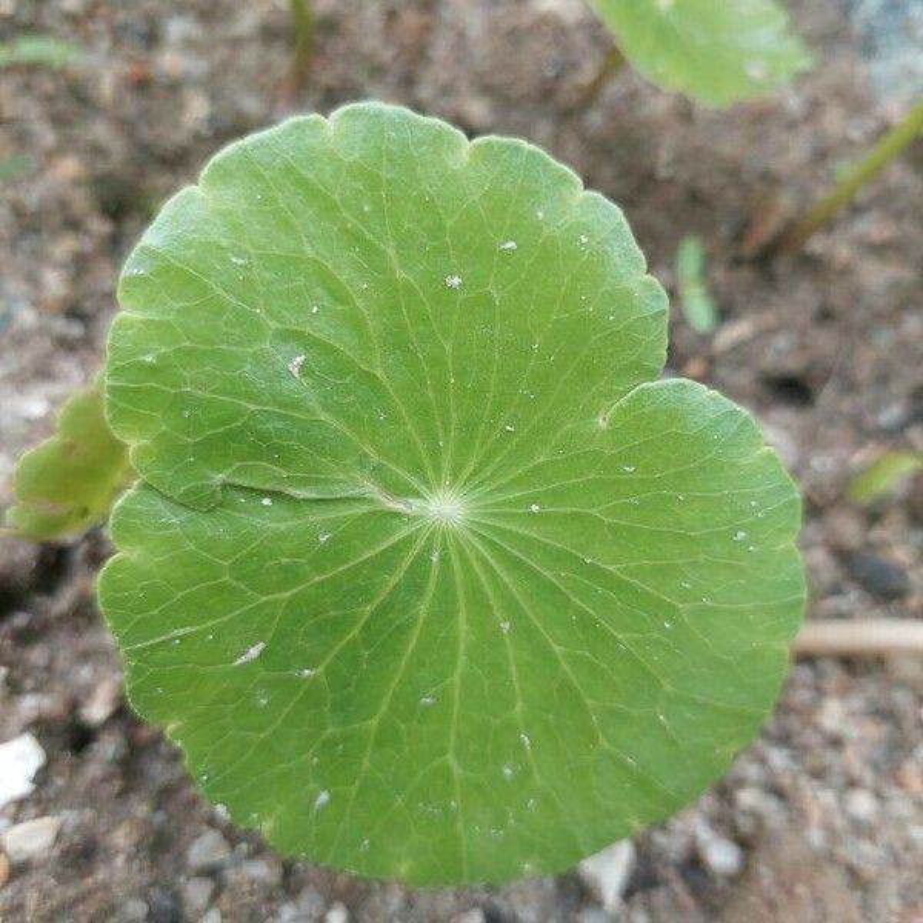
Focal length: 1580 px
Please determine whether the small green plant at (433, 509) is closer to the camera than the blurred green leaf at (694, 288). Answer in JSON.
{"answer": true}
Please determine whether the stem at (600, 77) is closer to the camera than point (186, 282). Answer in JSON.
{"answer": false}
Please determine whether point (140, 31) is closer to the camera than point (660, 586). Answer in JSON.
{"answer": false}
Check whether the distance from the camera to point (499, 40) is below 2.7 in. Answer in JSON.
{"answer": false}
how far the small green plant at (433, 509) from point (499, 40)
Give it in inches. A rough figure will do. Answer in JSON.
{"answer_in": 2}
